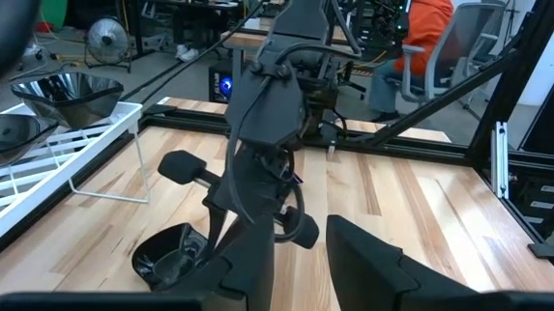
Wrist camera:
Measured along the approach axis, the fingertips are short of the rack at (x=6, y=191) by 0.143 metres.
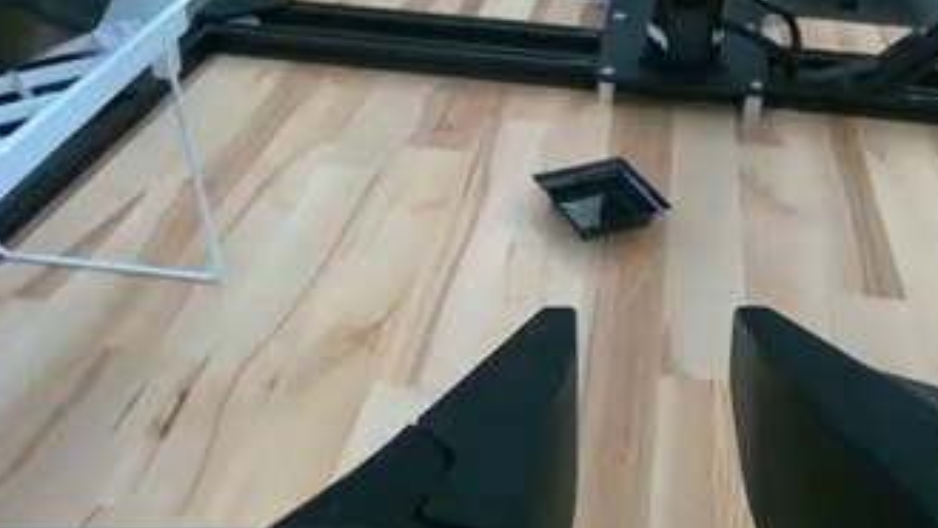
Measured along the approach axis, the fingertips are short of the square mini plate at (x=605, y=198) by 0.424 metres.
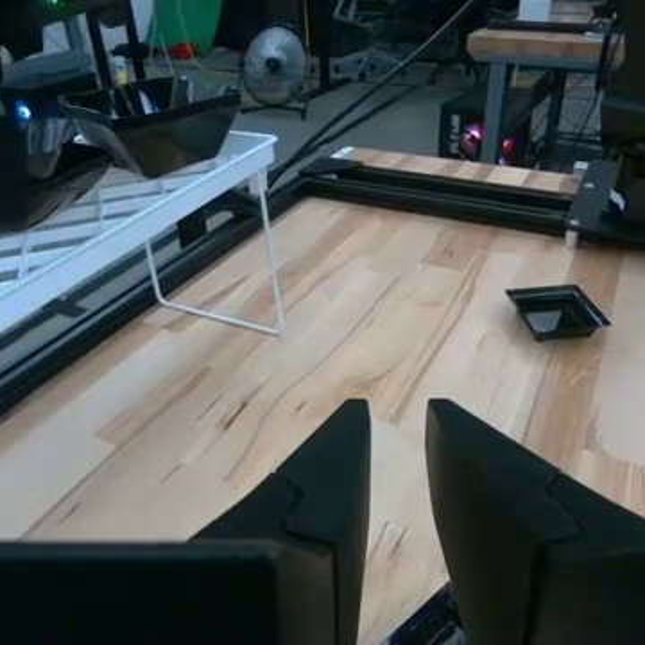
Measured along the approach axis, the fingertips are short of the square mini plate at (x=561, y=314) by 0.339 metres.
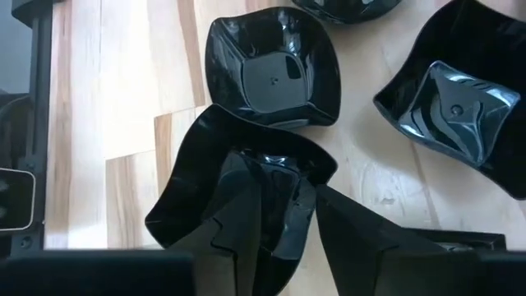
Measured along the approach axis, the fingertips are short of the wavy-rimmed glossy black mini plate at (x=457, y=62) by 0.073 metres.
